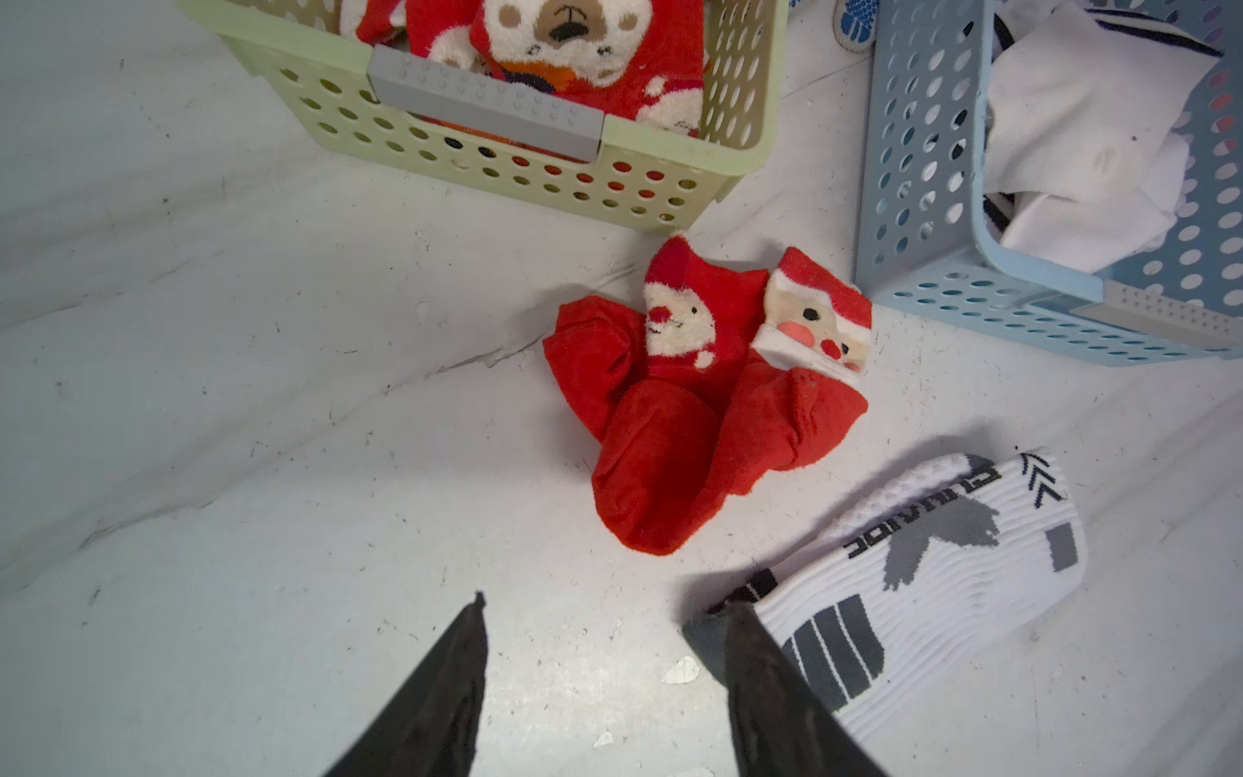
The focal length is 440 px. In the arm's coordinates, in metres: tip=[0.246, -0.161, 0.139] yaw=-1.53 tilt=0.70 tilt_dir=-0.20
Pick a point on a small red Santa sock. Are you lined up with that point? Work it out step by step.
Small red Santa sock: at (796, 406)
Spot straight below the gripper: (563, 546)
Offset right in the picture ≈ 0.091 m
Offset up in the picture ≈ 0.057 m
Picture right, in the arm's axes = (cos(yaw), sin(yaw)) = (cos(-1.53), sin(-1.53)) = (0.041, -0.999)
Picture up, in the arm's axes = (-sin(yaw), cos(yaw)) = (0.999, 0.041)
Move = offset right × picture right + offset up × picture up = 0.091 × (0.041, -0.999) + 0.057 × (0.999, 0.041) = (0.061, -0.089) m
Goal = tip + move = (0.246, -0.161) + (0.061, -0.089) = (0.307, -0.250) m
Distance to move = √(0.061² + (-0.089)²) = 0.108 m
Lined up (within 0.02 m)? 0.108 ≥ 0.02, so no
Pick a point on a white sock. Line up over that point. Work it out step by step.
White sock: at (929, 586)
Spot straight below the gripper: (563, 546)
Offset right in the picture ≈ 0.189 m
Offset up in the picture ≈ -0.023 m
Picture right, in the arm's axes = (cos(yaw), sin(yaw)) = (cos(-1.53), sin(-1.53)) = (0.041, -0.999)
Picture up, in the arm's axes = (-sin(yaw), cos(yaw)) = (0.999, 0.041)
Move = offset right × picture right + offset up × picture up = 0.189 × (0.041, -0.999) + (-0.023) × (0.999, 0.041) = (-0.015, -0.190) m
Goal = tip + move = (0.246, -0.161) + (-0.015, -0.190) = (0.231, -0.351) m
Distance to move = √((-0.015)² + (-0.190)²) = 0.191 m
Lined up before moving (within 0.02 m)? 0.191 ≥ 0.02, so no
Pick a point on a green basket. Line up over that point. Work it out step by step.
Green basket: at (653, 179)
Spot straight below the gripper: (563, 546)
Offset right in the picture ≈ 0.032 m
Offset up in the picture ≈ 0.150 m
Picture right, in the arm's axes = (cos(yaw), sin(yaw)) = (cos(-1.53), sin(-1.53)) = (0.041, -0.999)
Picture up, in the arm's axes = (-sin(yaw), cos(yaw)) = (0.999, 0.041)
Move = offset right × picture right + offset up × picture up = 0.032 × (0.041, -0.999) + 0.150 × (0.999, 0.041) = (0.151, -0.026) m
Goal = tip + move = (0.246, -0.161) + (0.151, -0.026) = (0.397, -0.187) m
Distance to move = √(0.151² + (-0.026)²) = 0.153 m
Lined up before moving (within 0.02 m)? 0.153 ≥ 0.02, so no
